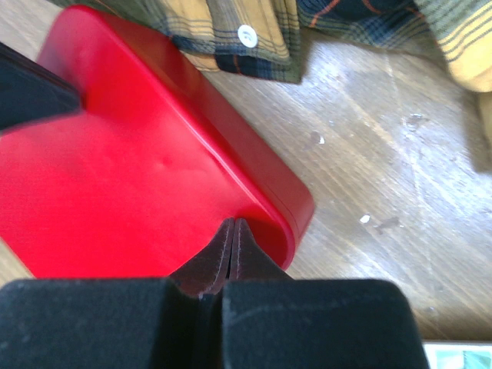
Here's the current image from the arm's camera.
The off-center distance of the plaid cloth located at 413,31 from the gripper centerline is 8.3 cm right.
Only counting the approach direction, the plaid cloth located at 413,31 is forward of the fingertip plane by 6.2 cm.
